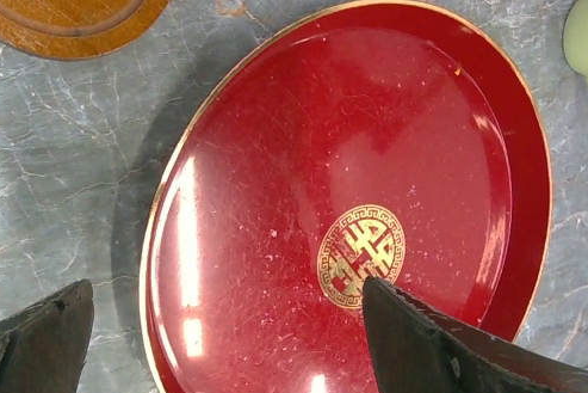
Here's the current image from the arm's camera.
> Must the end effector translate rightward to align with the pale green mug?
Yes.
> 0.1 meters forward along the gripper axis — would that still leave it short of the pale green mug?
Yes.
